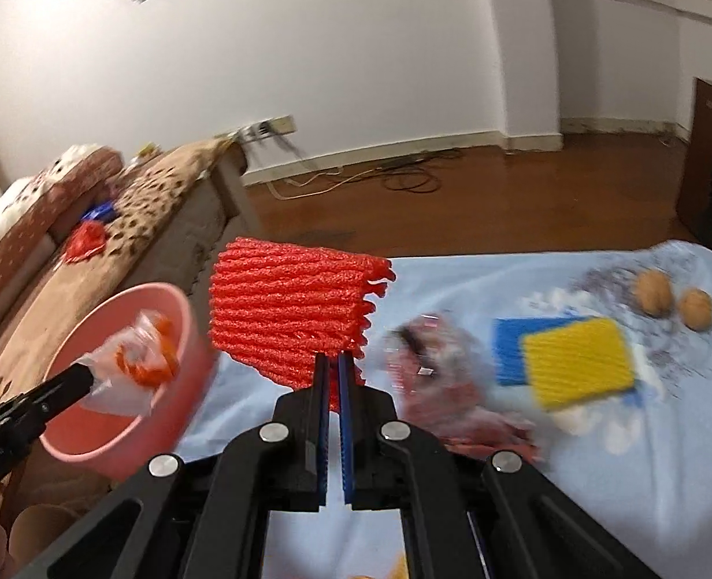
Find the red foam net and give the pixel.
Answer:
[289, 313]

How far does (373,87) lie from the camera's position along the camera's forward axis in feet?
4.699

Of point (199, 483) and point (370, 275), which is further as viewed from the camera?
point (370, 275)

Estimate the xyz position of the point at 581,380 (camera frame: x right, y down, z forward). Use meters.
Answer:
(0.154, 0.063, 0.201)

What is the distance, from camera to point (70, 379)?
14.6cm

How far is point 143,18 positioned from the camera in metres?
1.129

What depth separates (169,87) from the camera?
1.419 metres

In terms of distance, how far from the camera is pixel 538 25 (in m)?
1.037

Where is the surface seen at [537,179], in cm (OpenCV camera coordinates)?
(77.1, -45.0, 130.8)

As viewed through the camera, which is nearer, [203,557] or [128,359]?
[203,557]

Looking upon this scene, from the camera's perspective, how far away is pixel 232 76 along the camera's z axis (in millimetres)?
1400

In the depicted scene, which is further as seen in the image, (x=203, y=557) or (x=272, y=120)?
(x=272, y=120)

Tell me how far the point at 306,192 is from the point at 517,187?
941 mm

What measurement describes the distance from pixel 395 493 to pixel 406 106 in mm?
1687

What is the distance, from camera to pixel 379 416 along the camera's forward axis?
0.304ft

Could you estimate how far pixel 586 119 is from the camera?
1.464m

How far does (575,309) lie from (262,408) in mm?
269

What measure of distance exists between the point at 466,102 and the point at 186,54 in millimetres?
1370
